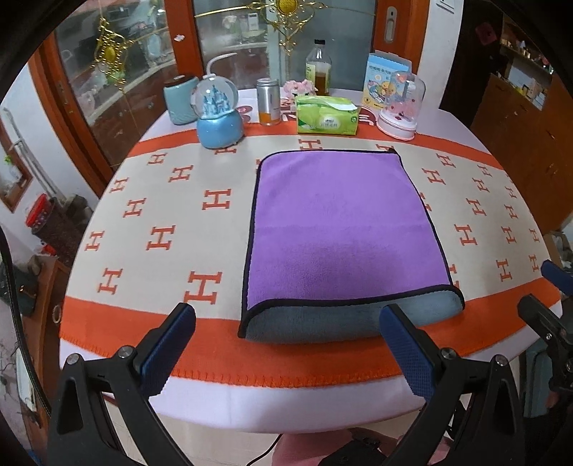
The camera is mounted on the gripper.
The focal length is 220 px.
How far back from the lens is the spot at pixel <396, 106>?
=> 398 millimetres
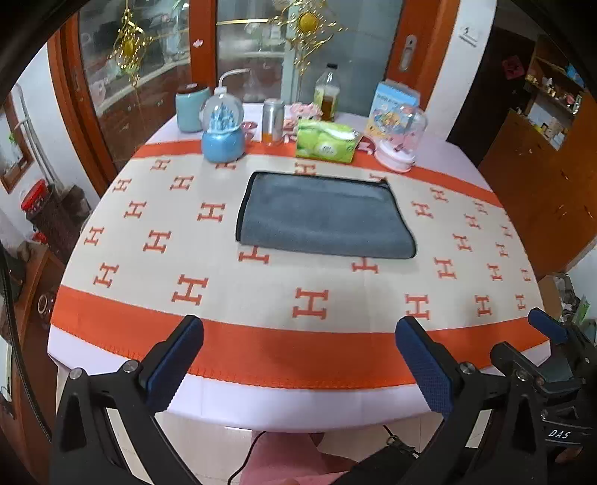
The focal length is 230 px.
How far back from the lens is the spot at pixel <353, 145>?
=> 464 millimetres
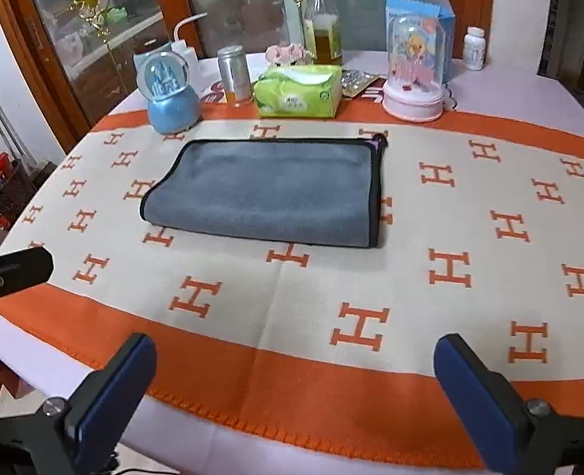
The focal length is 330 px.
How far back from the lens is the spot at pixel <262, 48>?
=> 845 millimetres
